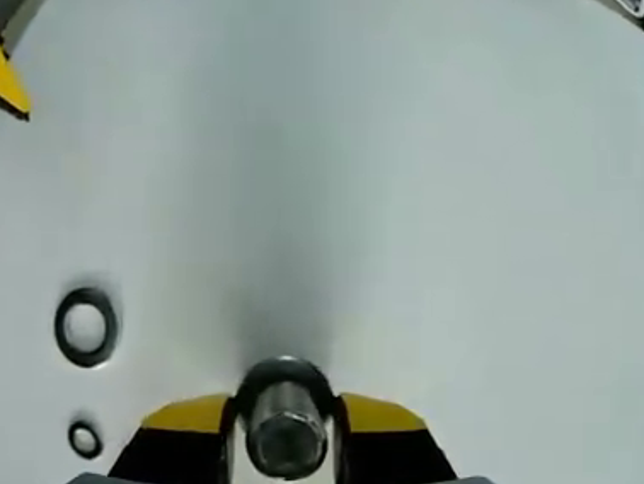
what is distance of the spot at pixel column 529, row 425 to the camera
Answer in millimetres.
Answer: Roughly 142mm
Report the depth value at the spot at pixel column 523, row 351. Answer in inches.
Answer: Roughly 5.9in
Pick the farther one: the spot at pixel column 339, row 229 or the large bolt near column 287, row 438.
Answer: The spot at pixel column 339, row 229
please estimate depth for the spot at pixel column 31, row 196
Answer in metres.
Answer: Roughly 0.144m
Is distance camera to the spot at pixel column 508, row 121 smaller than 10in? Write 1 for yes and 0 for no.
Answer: 1
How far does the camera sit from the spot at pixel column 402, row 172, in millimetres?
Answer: Roughly 167mm
